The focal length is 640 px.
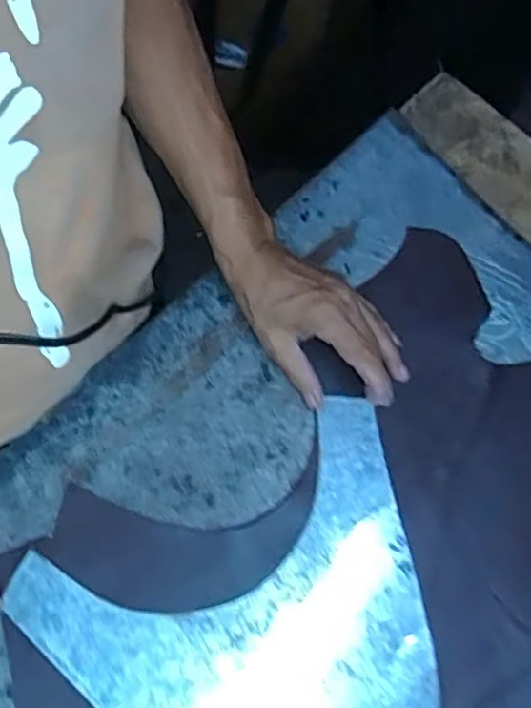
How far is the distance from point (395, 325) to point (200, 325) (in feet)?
0.52

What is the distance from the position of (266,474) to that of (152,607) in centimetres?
12.7

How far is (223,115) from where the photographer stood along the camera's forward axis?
17.77 inches

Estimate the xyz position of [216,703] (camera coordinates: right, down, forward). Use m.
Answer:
(-0.034, 0.241, 0.434)

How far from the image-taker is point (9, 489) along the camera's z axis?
461 mm

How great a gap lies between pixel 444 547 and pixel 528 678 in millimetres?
104

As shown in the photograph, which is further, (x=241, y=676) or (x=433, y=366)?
(x=433, y=366)

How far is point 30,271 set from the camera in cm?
32.1

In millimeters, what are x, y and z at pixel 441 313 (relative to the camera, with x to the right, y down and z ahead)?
(143, -32, 533)

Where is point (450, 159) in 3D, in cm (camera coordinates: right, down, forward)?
(16.1, -16.9, 57.9)

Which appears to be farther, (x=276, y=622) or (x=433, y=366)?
(x=433, y=366)

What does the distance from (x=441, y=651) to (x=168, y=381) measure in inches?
11.02

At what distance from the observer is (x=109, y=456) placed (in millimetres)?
478

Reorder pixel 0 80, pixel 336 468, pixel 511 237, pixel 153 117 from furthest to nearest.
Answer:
pixel 511 237 > pixel 336 468 > pixel 153 117 > pixel 0 80

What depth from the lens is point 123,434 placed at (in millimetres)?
484

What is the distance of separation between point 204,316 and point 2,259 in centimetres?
22.5

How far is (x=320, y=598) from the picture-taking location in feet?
1.52

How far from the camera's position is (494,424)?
51.2cm

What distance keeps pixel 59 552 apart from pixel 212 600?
116 millimetres

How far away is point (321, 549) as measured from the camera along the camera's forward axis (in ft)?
1.55

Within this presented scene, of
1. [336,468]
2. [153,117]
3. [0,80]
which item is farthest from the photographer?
[336,468]

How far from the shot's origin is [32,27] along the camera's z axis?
0.752 ft

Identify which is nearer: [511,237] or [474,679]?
[474,679]
